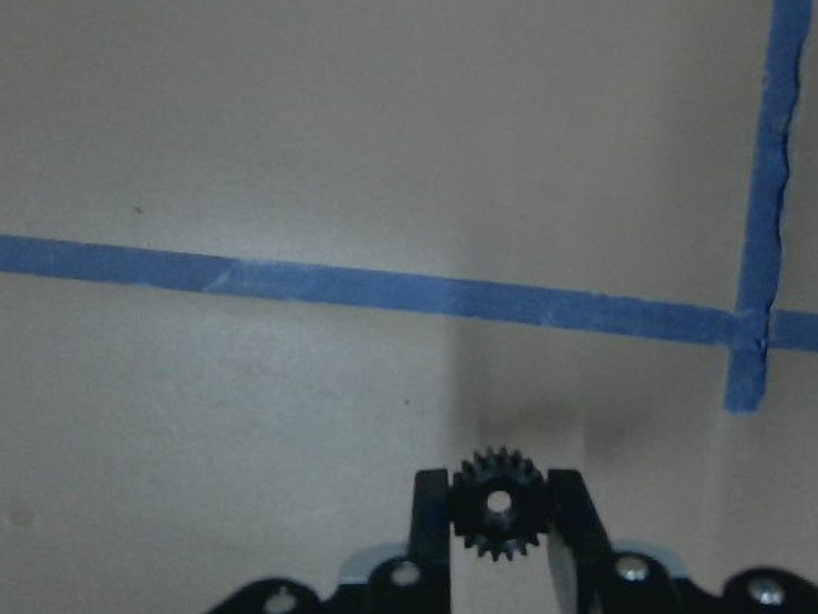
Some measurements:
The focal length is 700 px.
From the end effector fingertips to the bearing gear it is 4 millimetres.
